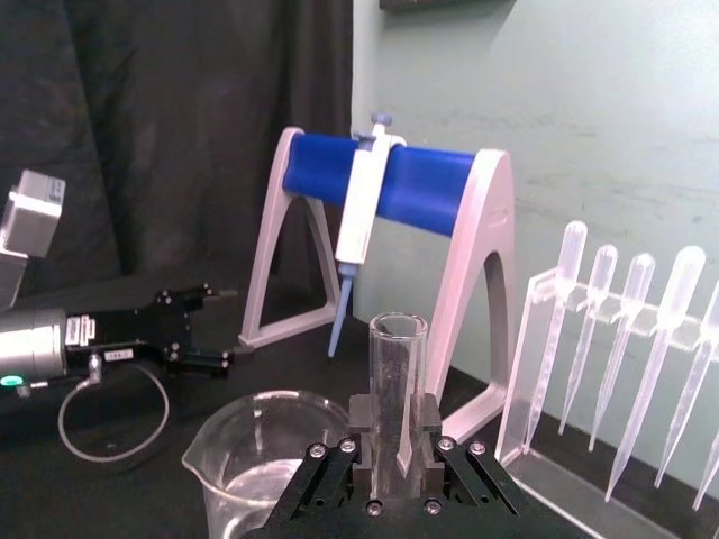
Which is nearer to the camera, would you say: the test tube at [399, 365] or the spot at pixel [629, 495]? The test tube at [399, 365].
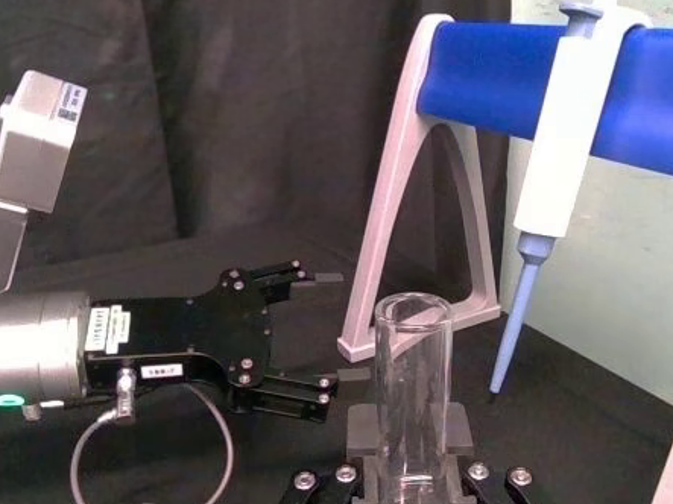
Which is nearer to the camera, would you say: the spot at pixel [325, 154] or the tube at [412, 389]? The tube at [412, 389].
